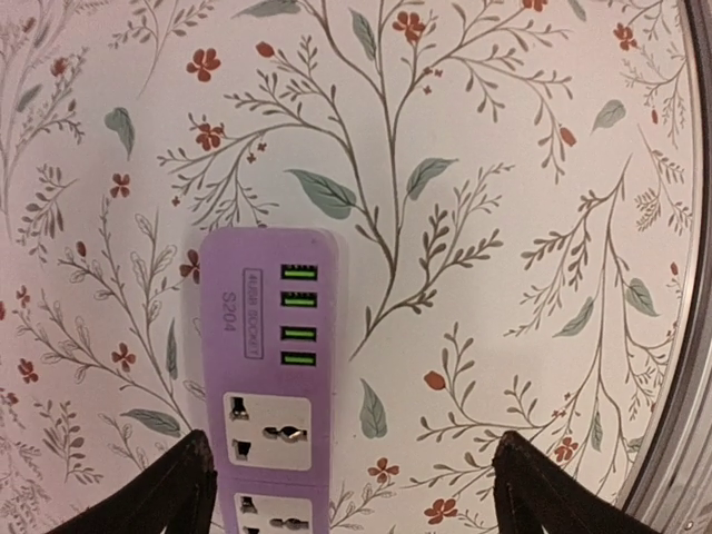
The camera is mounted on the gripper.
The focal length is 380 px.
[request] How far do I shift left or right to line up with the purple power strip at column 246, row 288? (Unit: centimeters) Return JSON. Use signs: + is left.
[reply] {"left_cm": 3.8}
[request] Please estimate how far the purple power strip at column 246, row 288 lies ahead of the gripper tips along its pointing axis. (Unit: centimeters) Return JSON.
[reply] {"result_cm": 5.0}
